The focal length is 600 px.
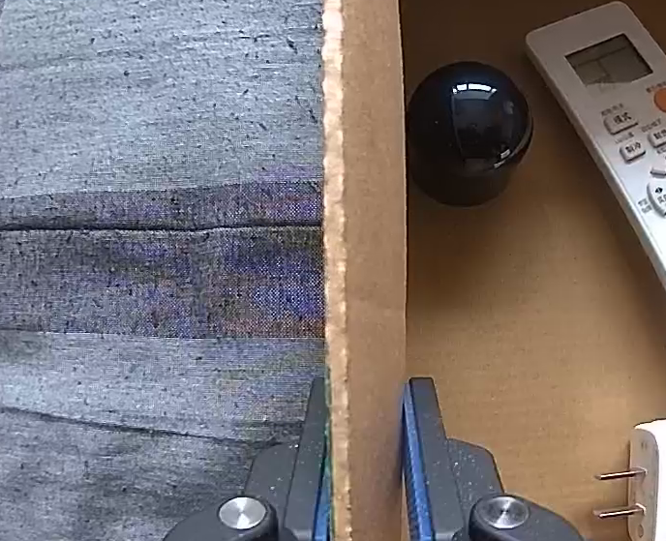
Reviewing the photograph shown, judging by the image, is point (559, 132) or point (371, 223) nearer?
point (371, 223)

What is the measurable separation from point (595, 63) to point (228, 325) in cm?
15.7

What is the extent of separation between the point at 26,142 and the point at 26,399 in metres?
0.10

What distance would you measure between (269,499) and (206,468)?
11.5 centimetres

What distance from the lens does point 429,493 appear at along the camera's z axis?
0.284 ft

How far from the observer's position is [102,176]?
215 mm

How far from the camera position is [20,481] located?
0.656ft

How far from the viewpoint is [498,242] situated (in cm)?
19.3

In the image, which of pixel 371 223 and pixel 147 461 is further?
pixel 147 461

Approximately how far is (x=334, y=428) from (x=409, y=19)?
17.2cm

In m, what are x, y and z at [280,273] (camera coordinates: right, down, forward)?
(-0.018, 0.001, 0.201)

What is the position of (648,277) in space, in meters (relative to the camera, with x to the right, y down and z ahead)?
(0.109, 0.003, 0.185)

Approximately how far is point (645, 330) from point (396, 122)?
0.400ft

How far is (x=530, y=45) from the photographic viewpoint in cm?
19.0

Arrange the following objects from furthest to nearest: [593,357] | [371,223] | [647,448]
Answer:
1. [593,357]
2. [647,448]
3. [371,223]

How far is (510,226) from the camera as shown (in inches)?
7.61

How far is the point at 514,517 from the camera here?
0.08m

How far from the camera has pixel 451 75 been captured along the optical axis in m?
0.17

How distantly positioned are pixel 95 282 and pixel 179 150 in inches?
2.28

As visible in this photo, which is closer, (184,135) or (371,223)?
(371,223)

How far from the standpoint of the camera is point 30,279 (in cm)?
21.2

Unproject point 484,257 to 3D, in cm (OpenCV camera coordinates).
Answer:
(5.0, -0.4, 19.3)

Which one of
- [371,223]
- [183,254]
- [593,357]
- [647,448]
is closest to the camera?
[371,223]
